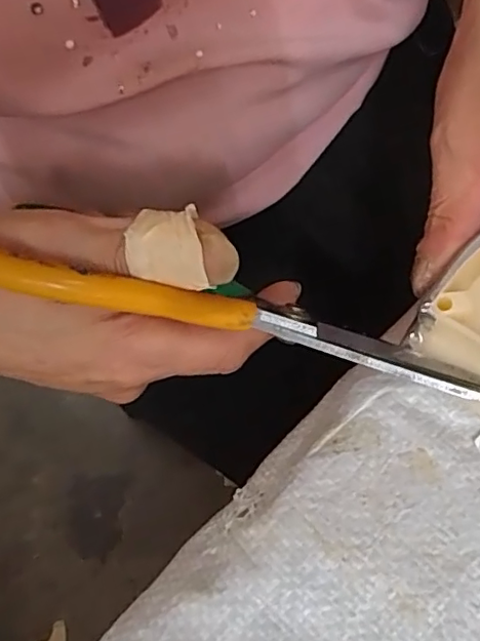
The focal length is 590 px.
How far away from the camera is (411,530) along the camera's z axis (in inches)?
6.69

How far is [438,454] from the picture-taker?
0.584 ft

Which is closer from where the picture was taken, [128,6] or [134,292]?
[134,292]

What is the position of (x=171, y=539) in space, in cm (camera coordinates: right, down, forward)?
(-9.5, 32.3, 86.9)

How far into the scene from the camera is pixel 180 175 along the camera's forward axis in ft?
0.83

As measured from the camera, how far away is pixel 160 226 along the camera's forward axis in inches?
6.58

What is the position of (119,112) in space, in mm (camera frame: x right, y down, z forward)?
(-44, -79, 235)

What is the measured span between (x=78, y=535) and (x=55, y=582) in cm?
6.8

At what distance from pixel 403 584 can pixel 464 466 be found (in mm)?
40

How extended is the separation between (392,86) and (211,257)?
0.22m

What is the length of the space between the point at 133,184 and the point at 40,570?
0.80 meters

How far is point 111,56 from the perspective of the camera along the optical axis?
0.22m

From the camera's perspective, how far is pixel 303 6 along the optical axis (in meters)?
0.23

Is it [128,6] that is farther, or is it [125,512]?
[125,512]

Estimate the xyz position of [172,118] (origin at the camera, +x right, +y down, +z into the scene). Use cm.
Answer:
(-2.5, -7.8, 23.6)

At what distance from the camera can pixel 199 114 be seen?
0.777 ft

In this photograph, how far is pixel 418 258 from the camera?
19.6 centimetres

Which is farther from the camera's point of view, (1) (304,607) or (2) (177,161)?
(2) (177,161)

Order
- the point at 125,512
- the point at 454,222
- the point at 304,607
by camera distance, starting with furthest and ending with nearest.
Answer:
the point at 125,512
the point at 454,222
the point at 304,607

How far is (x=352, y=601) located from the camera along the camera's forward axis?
167 millimetres

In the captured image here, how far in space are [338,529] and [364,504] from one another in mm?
11

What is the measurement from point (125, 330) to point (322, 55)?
0.460ft

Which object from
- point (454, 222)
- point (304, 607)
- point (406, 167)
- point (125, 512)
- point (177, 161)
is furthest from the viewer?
point (125, 512)
